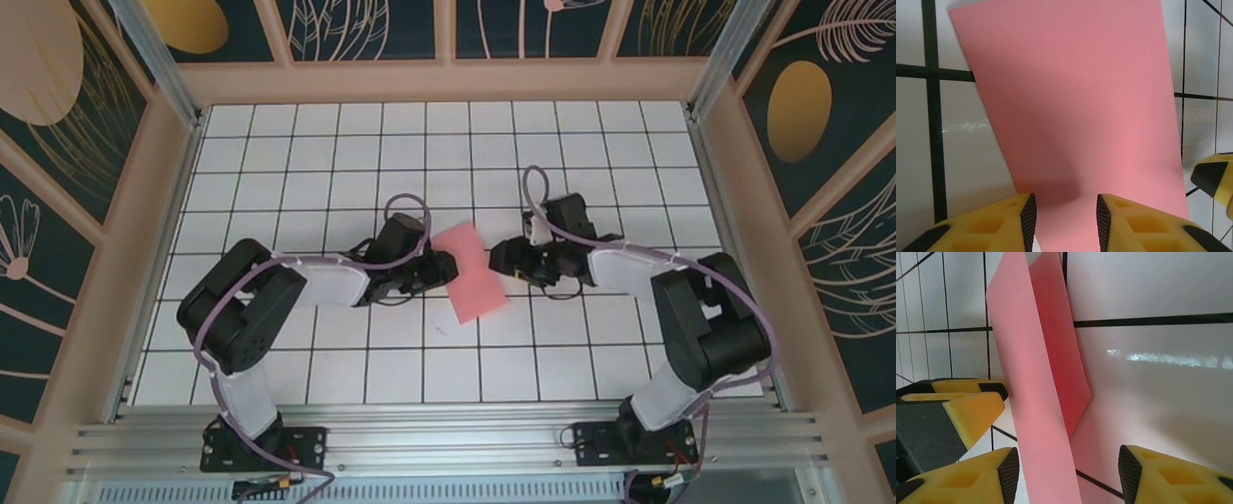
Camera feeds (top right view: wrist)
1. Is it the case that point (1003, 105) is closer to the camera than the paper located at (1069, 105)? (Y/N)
Y
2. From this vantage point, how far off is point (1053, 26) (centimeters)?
roughly 9.9 cm
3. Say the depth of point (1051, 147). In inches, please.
roughly 4.0 in
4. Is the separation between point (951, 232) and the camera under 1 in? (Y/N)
N
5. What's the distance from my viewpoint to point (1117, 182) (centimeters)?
roughly 13.5 cm
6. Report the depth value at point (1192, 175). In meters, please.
roughly 0.159 m
